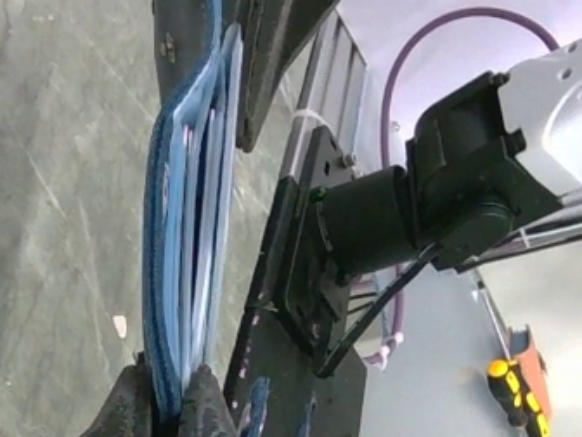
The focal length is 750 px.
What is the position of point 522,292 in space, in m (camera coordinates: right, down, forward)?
(0.329, 0.109, 1.112)

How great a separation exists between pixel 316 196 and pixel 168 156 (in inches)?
14.34

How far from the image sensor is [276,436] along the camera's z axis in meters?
0.387

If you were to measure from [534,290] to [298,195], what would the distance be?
0.703 meters

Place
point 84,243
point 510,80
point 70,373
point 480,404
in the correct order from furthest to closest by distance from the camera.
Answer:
point 480,404 → point 510,80 → point 84,243 → point 70,373

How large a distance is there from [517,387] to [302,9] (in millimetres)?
683

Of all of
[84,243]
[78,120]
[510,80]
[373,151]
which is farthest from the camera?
[373,151]

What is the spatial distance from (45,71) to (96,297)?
0.328 ft

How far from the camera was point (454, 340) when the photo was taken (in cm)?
75.8

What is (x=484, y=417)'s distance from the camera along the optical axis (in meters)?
0.768

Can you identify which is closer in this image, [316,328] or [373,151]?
[316,328]

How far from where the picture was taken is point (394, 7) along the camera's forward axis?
0.722 metres

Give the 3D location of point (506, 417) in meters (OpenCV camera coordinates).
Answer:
(0.239, 0.222, 0.845)

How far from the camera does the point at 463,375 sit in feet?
2.447

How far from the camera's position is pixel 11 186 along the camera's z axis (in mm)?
277

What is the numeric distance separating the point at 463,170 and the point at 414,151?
4.7 cm

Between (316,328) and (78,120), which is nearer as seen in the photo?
(78,120)

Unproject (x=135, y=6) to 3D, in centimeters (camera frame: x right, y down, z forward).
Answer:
(-8.3, -11.2, 40.2)

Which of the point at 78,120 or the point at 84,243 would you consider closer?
the point at 84,243

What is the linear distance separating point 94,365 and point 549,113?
0.273 m

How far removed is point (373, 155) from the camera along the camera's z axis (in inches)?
27.46

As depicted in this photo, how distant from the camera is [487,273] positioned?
3.463ft

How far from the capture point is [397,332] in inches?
22.81
